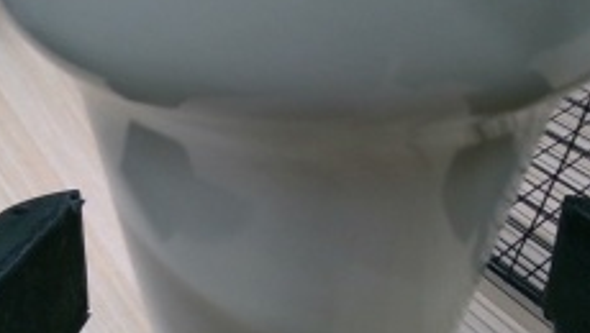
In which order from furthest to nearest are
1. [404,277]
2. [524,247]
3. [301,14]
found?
[524,247] → [404,277] → [301,14]

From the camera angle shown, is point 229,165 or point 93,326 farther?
point 93,326

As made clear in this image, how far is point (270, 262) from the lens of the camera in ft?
0.280

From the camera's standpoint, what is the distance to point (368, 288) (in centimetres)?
9.1

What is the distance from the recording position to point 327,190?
0.248ft

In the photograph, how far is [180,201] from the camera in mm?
82

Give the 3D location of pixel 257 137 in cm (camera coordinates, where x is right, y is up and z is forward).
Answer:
(-0.5, 0.4, 6.8)

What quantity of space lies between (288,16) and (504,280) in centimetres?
18.4

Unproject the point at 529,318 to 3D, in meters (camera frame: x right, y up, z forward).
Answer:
(0.085, -0.055, 0.205)

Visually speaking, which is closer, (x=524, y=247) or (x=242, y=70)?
(x=242, y=70)

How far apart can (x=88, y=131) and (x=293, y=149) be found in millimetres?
237

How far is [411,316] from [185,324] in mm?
42

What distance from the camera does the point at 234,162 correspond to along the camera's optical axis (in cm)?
7.3

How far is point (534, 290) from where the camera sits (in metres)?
0.205

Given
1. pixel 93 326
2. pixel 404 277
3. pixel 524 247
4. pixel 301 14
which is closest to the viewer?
pixel 301 14

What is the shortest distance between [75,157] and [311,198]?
218 millimetres

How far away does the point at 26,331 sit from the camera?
7.1cm

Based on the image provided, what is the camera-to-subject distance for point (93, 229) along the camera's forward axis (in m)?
0.230

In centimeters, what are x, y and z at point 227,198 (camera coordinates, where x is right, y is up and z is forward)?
(-1.0, -0.5, 7.8)

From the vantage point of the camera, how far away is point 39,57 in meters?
0.337

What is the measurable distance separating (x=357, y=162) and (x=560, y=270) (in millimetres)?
44

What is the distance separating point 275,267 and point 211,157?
0.073 ft
